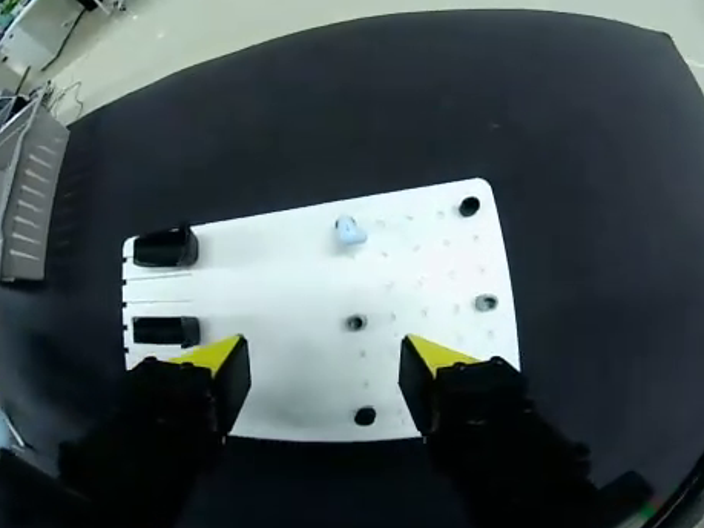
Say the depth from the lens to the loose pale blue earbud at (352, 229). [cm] 17.8 centimeters
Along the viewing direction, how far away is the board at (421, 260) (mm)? 201 millimeters
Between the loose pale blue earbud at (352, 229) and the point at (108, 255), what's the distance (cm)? 24.2 centimeters
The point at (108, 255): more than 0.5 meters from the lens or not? No
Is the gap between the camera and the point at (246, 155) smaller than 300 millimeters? Yes
